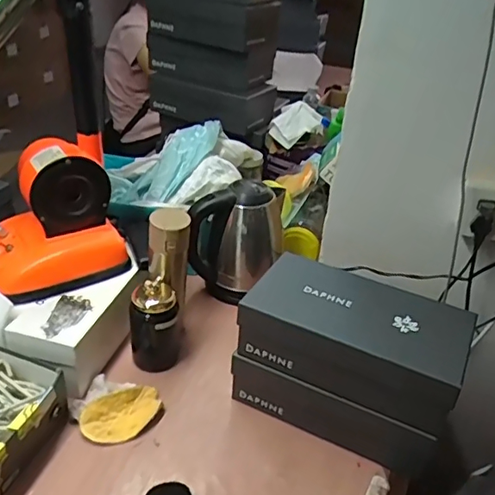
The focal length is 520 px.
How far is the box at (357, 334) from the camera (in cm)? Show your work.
Opposite edges: (238, 304), (464, 378)
Real size ~ 33.6 cm
Size in pixels = sqrt((464 - 238)**2 + (378 - 304)**2) = 238 px
Depth = focal length * real size / size in pixels = 520 * 33.6 / 238 = 73.4 cm
